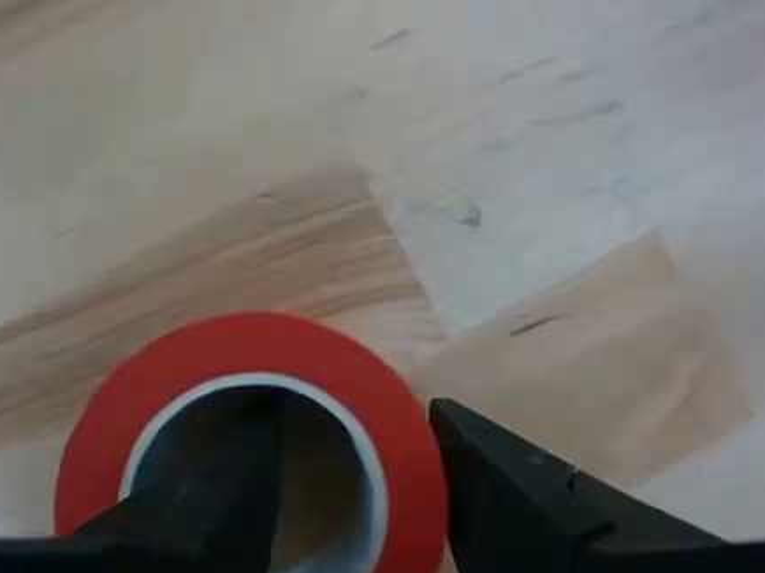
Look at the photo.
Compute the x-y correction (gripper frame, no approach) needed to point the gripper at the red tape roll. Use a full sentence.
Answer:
0.7 inches to the left and 0.8 inches up should do it.
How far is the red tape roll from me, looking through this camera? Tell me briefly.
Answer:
Its depth is about 3.5 inches.
